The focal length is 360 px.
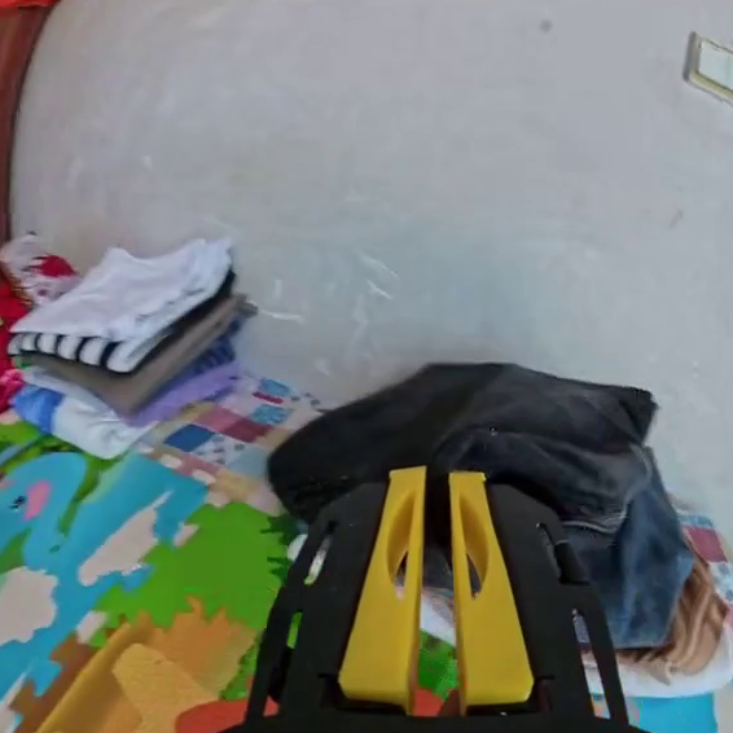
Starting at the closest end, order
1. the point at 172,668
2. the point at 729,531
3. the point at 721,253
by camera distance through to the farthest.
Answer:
the point at 172,668 < the point at 721,253 < the point at 729,531

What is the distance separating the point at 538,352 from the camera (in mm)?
745

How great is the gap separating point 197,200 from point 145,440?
663mm

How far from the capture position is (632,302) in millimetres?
622

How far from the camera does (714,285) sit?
0.527 meters

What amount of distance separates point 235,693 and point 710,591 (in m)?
0.670

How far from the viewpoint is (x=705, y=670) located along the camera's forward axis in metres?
0.207

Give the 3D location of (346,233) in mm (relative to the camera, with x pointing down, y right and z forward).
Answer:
(-308, -52, 844)

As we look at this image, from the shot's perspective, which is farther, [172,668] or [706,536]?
[706,536]

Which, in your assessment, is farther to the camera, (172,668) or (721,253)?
(721,253)

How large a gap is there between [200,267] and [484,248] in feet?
2.199

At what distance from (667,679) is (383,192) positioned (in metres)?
0.982

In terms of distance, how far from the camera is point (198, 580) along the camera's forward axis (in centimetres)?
46.1

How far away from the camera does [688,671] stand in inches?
8.49

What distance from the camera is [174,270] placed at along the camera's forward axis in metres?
0.894

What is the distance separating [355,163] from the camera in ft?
2.550

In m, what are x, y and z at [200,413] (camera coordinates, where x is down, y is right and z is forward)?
(0.103, -0.440, 0.918)

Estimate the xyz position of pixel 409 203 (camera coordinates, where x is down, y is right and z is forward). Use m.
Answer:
(-0.351, 0.081, 0.762)

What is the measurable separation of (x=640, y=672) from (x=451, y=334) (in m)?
0.728

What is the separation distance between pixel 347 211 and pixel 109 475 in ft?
2.515

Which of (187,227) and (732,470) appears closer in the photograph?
(732,470)

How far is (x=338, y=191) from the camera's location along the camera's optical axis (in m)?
0.815

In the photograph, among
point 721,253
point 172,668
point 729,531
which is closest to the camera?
point 172,668
